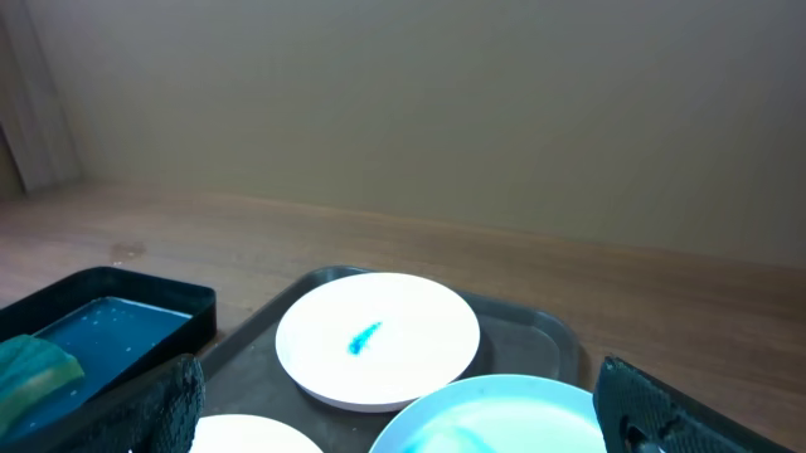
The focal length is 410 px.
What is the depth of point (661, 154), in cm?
50.7
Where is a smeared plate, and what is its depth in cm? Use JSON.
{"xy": [379, 332], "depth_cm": 39.4}
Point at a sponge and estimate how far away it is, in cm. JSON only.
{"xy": [40, 369], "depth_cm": 32.9}
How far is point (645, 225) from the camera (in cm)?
54.6
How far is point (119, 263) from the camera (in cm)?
54.1
